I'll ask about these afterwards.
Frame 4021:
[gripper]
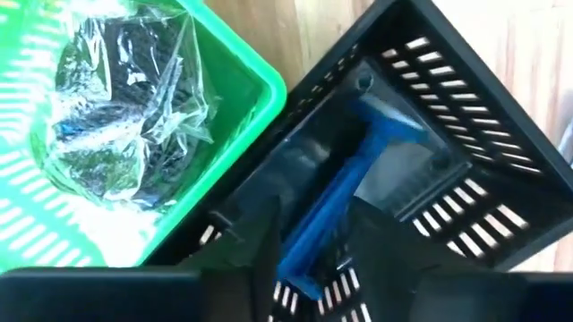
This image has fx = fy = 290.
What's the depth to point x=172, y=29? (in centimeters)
Looks like 10.7 centimeters.
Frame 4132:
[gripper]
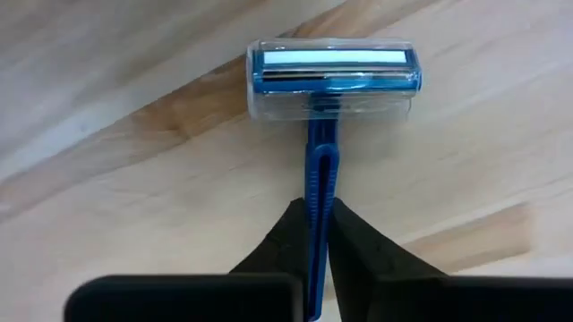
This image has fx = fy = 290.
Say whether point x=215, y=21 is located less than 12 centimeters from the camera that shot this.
yes
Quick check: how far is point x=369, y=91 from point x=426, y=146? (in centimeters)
About 3.3 centimeters, straight-line.
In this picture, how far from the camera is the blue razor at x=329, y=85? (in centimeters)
Close to 7.3 centimeters.
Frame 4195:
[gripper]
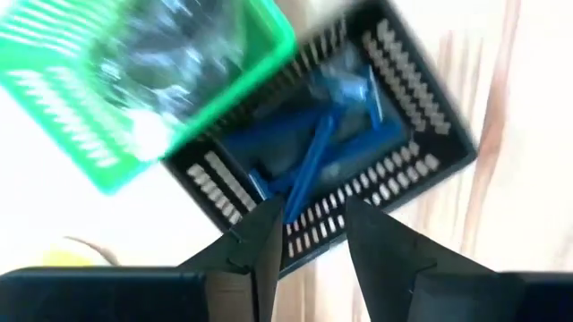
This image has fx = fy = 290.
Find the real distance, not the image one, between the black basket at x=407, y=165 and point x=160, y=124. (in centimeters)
About 15.2 centimeters.
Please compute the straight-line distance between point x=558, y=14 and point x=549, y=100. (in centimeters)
The distance is about 5.5 centimeters.
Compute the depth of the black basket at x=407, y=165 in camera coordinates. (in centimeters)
18.7 centimeters from the camera.
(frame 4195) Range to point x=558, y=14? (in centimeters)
Looks like 18.5 centimeters.
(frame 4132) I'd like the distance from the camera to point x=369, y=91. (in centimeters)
7.5 centimeters or so.
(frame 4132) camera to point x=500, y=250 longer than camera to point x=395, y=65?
yes
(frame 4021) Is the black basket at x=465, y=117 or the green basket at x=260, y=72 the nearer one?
It looks like the green basket is nearer.
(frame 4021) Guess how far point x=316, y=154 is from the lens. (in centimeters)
Close to 15.9 centimeters.
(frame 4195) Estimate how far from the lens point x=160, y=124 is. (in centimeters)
16.1 centimeters.
